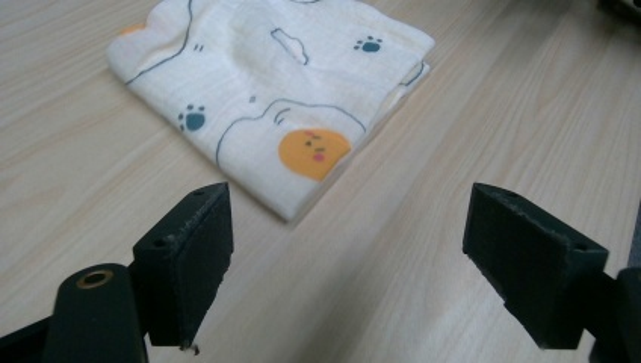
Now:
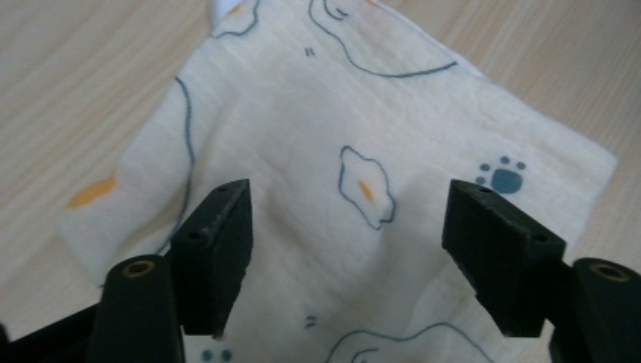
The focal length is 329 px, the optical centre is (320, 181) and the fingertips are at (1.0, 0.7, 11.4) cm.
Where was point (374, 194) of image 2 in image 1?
[295, 54]
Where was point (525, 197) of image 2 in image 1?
[381, 52]
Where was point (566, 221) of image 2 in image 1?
[402, 61]
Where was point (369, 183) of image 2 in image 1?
[293, 49]
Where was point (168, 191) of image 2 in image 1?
[176, 30]
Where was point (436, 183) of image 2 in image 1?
[331, 49]
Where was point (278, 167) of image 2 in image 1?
[239, 30]
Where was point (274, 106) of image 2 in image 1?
[239, 7]
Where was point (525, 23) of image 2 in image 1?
out of view
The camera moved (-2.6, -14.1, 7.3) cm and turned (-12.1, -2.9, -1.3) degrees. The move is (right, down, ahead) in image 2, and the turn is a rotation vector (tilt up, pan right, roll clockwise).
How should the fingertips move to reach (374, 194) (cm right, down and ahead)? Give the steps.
Match in image 1: (295, 54)
Lens distortion: small
With the camera's turn undone = (295, 54) rotated by (12.1, 2.9, 1.3) degrees = (314, -34)
Shift in y = -34 − 194 = -228 px
Pixels from centre = -34 − 181 = -215 px
Depth = (focal length × move down − pixels from centre × move ahead) / shift = (329 × (-14.1) − (-215) × 7.3) / (-228) = (-4638.9 − (-1569.5)) / (-228) = -3069.4 / (-228) = 13.5 cm
Right of the camera = (x − centre x) × depth / focal length = (374 − 320) × 13.5 / 329 = 2.2 cm
Down from the camera = (y − centre y) × depth / focal length = (194 − 181) × 13.5 / 329 = 0.5 cm
Offset = (right, down, depth) − fingertips = (2.2, 0.5, 13.5) − (1.0, 0.7, 11.4) = (1.2, -0.2, 2.1) cm
Between the fingers? no
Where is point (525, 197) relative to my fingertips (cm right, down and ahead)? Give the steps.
Match in image 1: (381, 52)
Lens distortion: small
With the camera's turn undone = (381, 52) rotated by (12.1, 2.9, 1.3) degrees = (411, -37)
Shift in y = -37 − 197 = -234 px
Pixels from centre = -37 − 181 = -218 px
Depth = (focal length × move down − pixels from centre × move ahead) / shift = (329 × (-14.1) − (-218) × 7.3) / (-234) = (-4638.9 − (-1591.4)) / (-234) = -3047.5 / (-234) = 13.0 cm
Right of the camera = (x − centre x) × depth / focal length = (525 − 320) × 13.0 / 329 = 8.1 cm
Down from the camera = (y − centre y) × depth / focal length = (197 − 181) × 13.0 / 329 = 0.6 cm
Offset = (right, down, depth) − fingertips = (8.1, 0.6, 13.0) − (1.0, 0.7, 11.4) = (7.1, -0.1, 1.6) cm
Between the fingers? no
